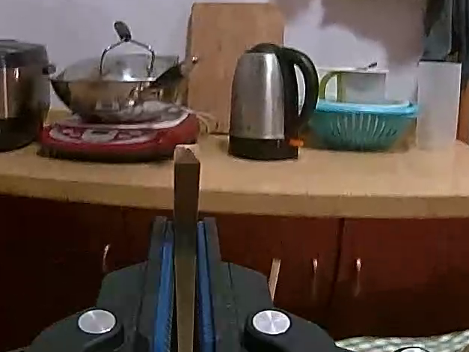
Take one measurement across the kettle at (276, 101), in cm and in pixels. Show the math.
Real span ≈ 17.2 cm
Endpoints: (232, 99), (315, 104)
Span in pixels = √((315 − 232)² + (104 − 99)²) = 83 px
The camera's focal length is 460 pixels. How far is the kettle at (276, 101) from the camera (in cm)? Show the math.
Depth = focal length × real span ÷ span in pixels = 460 × 17.2 ÷ 83 = 95.3 cm
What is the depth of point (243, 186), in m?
0.751
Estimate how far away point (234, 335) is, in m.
0.078
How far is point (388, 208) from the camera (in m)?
0.679
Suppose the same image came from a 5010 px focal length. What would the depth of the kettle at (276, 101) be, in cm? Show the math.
Depth = focal length × real span ÷ span in pixels = 5010 × 17.2 ÷ 83 = 1038.2 cm
